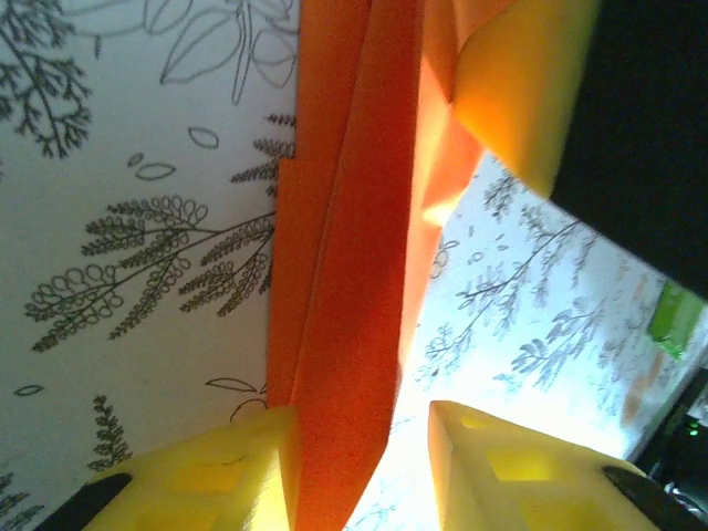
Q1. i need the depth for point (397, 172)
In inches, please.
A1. 3.5 inches from the camera.

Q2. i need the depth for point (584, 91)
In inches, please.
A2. 2.4 inches from the camera.

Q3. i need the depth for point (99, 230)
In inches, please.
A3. 2.7 inches from the camera.

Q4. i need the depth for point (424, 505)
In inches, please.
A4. 5.8 inches from the camera.

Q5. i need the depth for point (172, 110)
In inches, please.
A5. 2.8 inches from the camera.

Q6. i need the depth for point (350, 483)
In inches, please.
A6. 3.9 inches from the camera.

